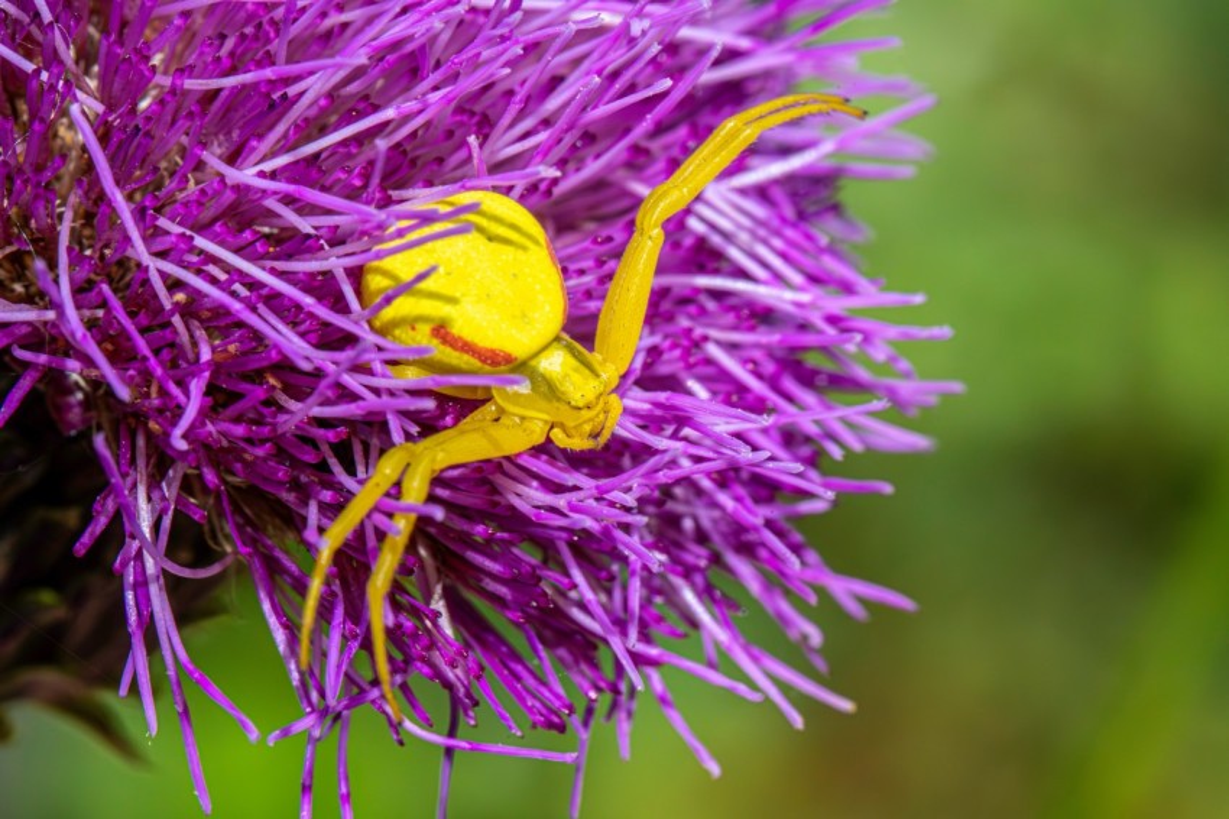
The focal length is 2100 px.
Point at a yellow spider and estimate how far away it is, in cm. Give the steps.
Position in the image: (516, 337)
Opposite edges: (300, 663), (798, 94)
Size in pixels = sqrt((798 - 300)**2 + (663 - 94)**2) = 756 px
Actual size ~ 2.2 cm
Depth = focal length * actual size / size in pixels = 2100 * 2.2 / 756 = 6.1 cm
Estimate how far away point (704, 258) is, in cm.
7.3
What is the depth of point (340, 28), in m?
0.064
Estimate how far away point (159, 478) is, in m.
0.063
